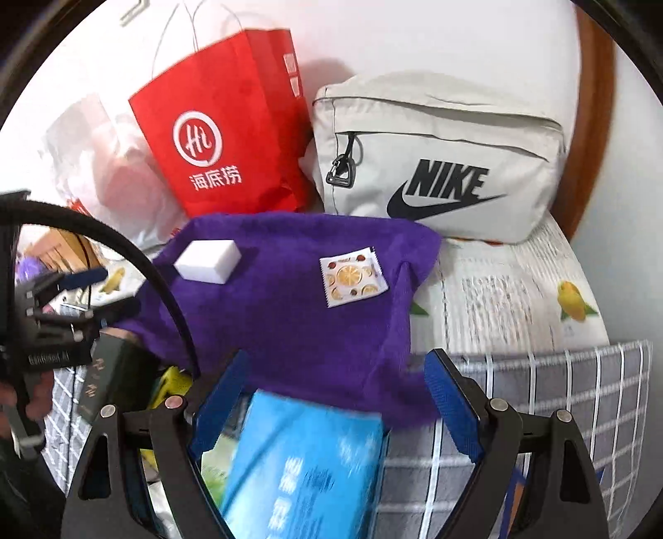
What is the depth value of the light blue box at column 307, row 464, in inches? Reply in plain English. The light blue box at column 307, row 464 lies at roughly 4.7 inches from the camera.
Work out how far the white sponge block at column 208, row 261 is from the camera's viewpoint. I need it in inches. Reply in plain English. The distance from the camera to the white sponge block at column 208, row 261 comes out to 11.0 inches.
Give me the depth of the fruit-print sheet at column 510, row 299. I need it in inches. Reply in plain English. The fruit-print sheet at column 510, row 299 has a depth from the camera of 9.1 inches.
So how far away from us is the purple cloth at column 298, row 315 in this picture, in inches? Reply in plain English. Looking through the camera, the purple cloth at column 298, row 315 is about 10.0 inches away.
Tell me the distance from the viewpoint to the grey Nike pouch at column 439, row 158. I need it in inches. Reply in plain English. By my estimate, the grey Nike pouch at column 439, row 158 is 9.1 inches from the camera.
